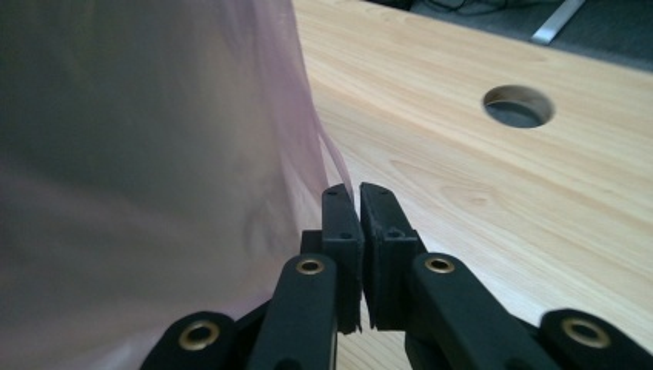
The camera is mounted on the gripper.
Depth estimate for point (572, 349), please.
0.05 meters
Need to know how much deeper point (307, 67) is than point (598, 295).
0.14 meters
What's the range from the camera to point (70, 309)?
0.17 meters
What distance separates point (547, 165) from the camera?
0.22 meters
